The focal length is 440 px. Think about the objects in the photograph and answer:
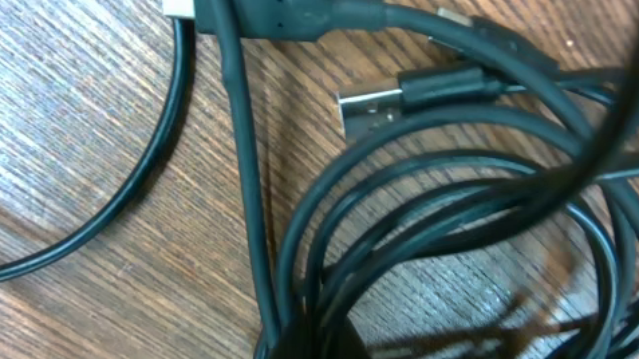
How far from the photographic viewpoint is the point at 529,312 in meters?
0.118

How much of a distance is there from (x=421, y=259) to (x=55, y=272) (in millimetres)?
86

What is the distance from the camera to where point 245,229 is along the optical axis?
104 mm

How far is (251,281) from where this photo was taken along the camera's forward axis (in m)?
0.108

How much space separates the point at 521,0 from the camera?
96 mm

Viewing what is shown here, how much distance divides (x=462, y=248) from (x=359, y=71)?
4.7 cm

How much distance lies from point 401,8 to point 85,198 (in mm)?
79

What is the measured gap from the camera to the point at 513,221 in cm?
9.7

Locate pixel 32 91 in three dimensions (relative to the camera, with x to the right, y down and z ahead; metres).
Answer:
(-0.059, -0.018, 0.090)

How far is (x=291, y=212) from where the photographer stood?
0.104 metres

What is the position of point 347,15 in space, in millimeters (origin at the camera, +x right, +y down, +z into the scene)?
(5, -31, 81)

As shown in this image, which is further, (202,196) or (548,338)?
(548,338)

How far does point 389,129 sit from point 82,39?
0.065m

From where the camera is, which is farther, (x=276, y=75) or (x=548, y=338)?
(x=548, y=338)

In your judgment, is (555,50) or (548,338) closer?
(555,50)

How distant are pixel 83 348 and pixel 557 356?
126 mm

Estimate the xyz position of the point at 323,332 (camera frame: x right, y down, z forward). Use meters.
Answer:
(0.001, 0.033, 0.092)

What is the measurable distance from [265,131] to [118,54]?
3.4cm

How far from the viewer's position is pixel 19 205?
3.79 inches

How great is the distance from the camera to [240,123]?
0.293 ft

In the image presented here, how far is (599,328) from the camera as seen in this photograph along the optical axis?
0.358ft
